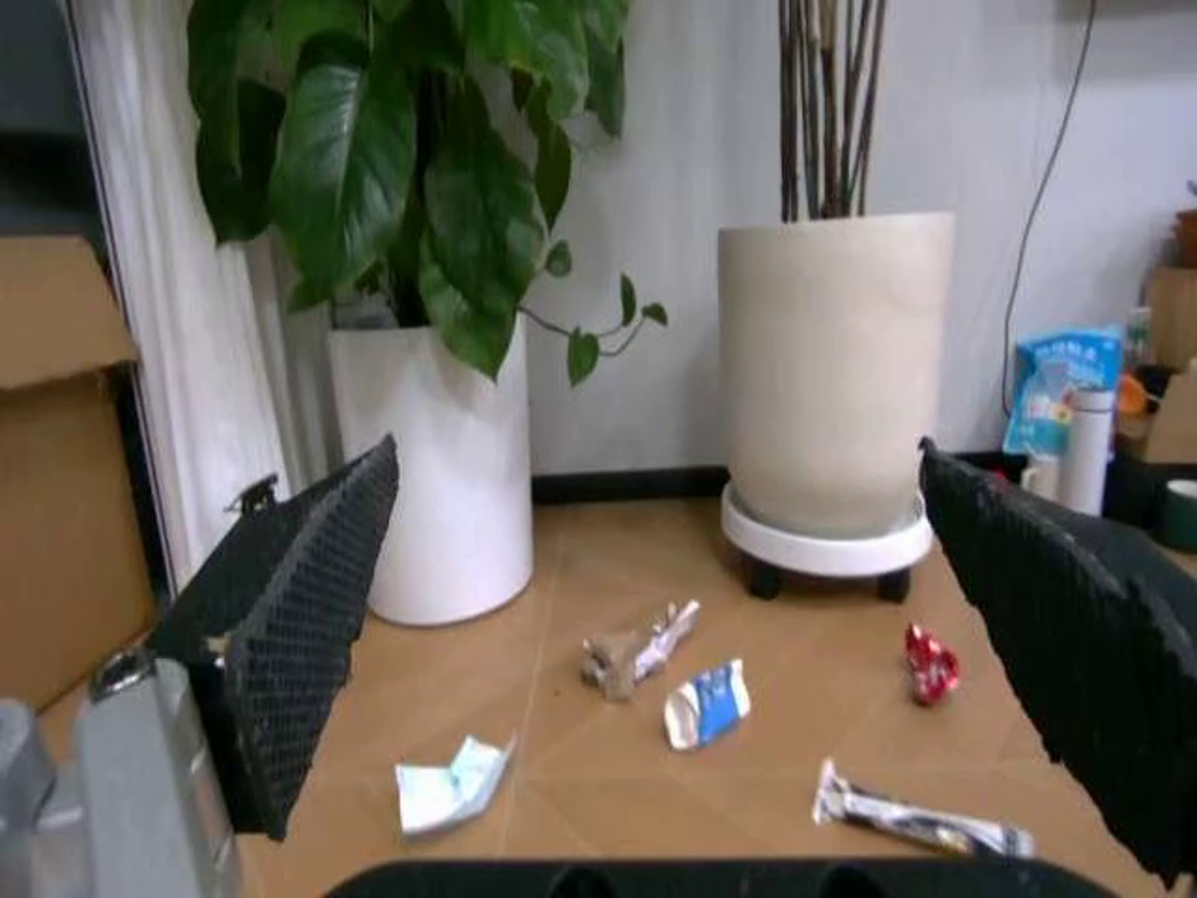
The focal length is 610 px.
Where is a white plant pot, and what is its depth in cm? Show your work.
Location: (829, 304)
Edges: (722, 376), (937, 376)
Size in pixels = 937 - 722 = 215 px
Real size ~ 36.2 cm
Distance from the camera = focal length * real size / size in pixels = 610 * 36.2 / 215 = 102.7 cm
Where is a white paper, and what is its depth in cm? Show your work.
Location: (438, 796)
Edges: (399, 805), (507, 763)
Size in pixels = sqrt((507 - 399)**2 + (805 - 763)**2) = 116 px
Real size ~ 13.6 cm
Distance from the camera = focal length * real size / size in pixels = 610 * 13.6 / 116 = 71.5 cm
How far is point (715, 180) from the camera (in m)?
1.450
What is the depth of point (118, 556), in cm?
112.2
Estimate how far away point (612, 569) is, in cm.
127.7
